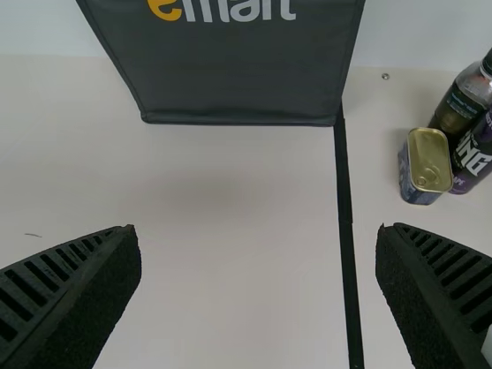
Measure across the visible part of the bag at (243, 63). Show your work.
Actual span ≈ 28.8 cm
Edges: (114, 63), (349, 63)
Span in the image = 349 - 114 = 235 px
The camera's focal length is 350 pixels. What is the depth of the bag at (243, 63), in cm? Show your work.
Distance = focal length · actual span / span in the image = 350 · 28.8 / 235 = 42.9 cm
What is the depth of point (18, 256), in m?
0.430
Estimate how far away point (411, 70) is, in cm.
59.6
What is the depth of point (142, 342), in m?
0.395
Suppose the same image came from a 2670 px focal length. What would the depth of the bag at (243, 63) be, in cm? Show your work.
Distance = focal length · actual span / span in the image = 2670 · 28.8 / 235 = 327.2 cm
